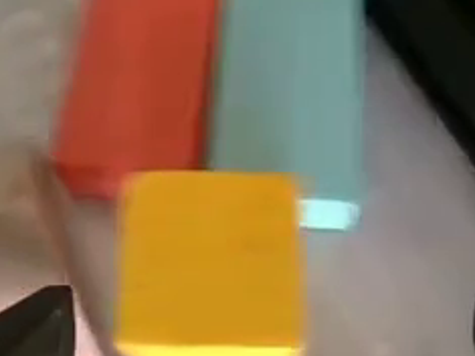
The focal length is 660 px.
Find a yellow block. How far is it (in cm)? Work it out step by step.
Location: (209, 272)
Opposite edges: (118, 272), (304, 276)
Size in the image = sqrt((304 - 118)**2 + (276 - 272)**2) = 186 px
Physical size ~ 2.9 cm
Distance from the camera = focal length * physical size / size in the image = 660 * 2.9 / 186 = 10.3 cm
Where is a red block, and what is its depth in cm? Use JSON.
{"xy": [144, 61], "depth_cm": 13.7}
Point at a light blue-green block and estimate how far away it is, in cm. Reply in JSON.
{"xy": [294, 79], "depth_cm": 13.2}
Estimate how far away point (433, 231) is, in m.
0.135
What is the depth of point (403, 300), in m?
0.130
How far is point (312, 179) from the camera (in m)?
0.124
